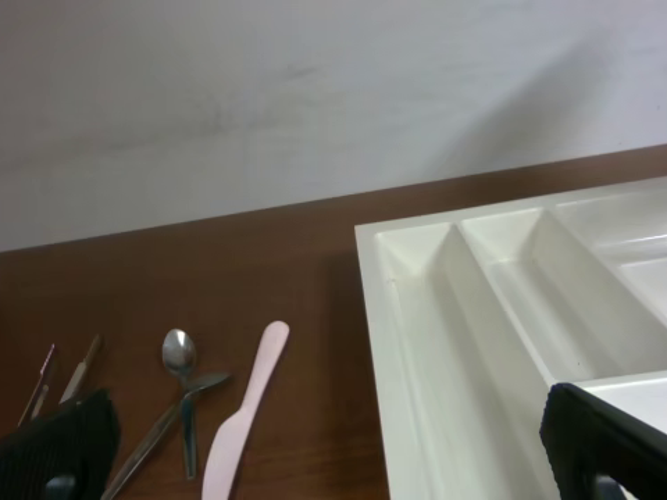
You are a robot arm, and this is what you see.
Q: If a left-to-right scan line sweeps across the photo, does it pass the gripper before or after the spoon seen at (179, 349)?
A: After.
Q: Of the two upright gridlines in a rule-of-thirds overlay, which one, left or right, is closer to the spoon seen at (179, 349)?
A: Left.
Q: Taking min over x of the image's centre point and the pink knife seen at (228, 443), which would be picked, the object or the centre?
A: The object.
